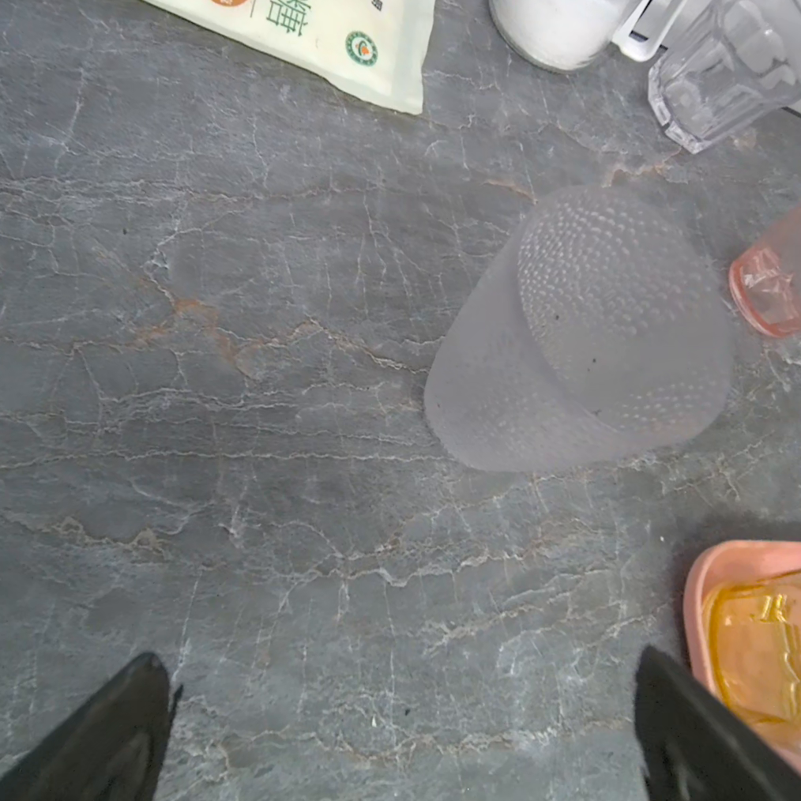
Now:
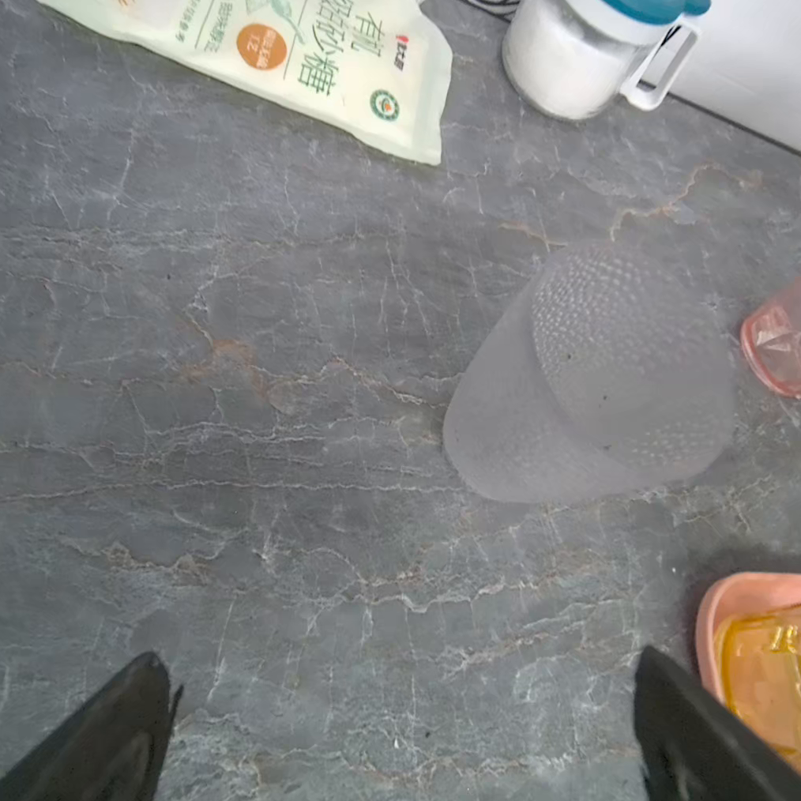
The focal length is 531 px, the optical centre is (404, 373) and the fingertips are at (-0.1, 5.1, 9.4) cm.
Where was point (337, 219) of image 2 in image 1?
[310, 172]
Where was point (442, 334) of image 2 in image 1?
[423, 296]
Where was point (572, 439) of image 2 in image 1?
[560, 401]
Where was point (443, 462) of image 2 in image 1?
[424, 430]
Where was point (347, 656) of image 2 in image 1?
[321, 633]
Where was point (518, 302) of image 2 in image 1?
[504, 256]
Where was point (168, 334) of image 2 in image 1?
[124, 293]
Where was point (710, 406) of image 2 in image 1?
[706, 367]
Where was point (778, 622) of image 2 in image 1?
[767, 590]
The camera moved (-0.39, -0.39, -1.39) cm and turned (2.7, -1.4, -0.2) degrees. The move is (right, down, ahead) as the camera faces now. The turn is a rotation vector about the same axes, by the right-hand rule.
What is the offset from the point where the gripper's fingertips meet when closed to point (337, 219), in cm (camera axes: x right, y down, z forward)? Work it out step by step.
In image 1: (310, 172)
Lens distortion: small, but non-square pixels can throw off triangulation
Estimated depth ~ 27.0 cm
Right of the camera ~ -3.4 cm
Down from the camera ~ -7.3 cm
Offset = (right, down, depth) - fingertips = (-3.4, -7.3, 27.0) - (-0.1, 5.1, 9.4) = (-3.3, -12.4, 17.6) cm
If I closed now, would that point be between the fingertips? no
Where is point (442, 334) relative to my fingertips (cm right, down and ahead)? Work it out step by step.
In image 1: (423, 296)
Lens distortion: small, but non-square pixels can throw off triangulation
Estimated depth ~ 26.6 cm
Right of the camera ~ 1.9 cm
Down from the camera ~ -1.8 cm
Offset = (right, down, depth) - fingertips = (1.9, -1.8, 26.6) - (-0.1, 5.1, 9.4) = (2.0, -6.9, 17.2) cm
If I closed now, would that point be between the fingertips? no
